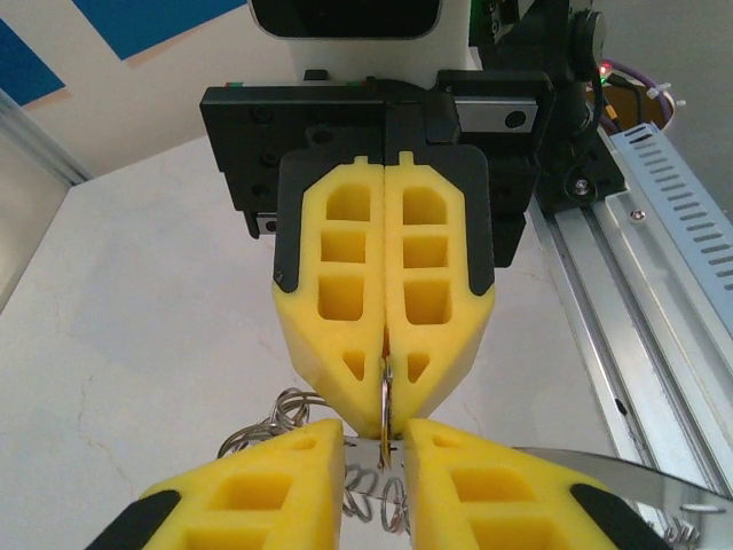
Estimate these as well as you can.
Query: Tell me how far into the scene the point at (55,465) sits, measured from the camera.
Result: 427 mm, roughly.
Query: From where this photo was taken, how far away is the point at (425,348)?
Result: Maybe 97 mm.
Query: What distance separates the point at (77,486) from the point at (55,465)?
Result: 44 mm or so.
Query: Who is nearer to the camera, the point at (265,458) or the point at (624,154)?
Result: Closer: the point at (265,458)
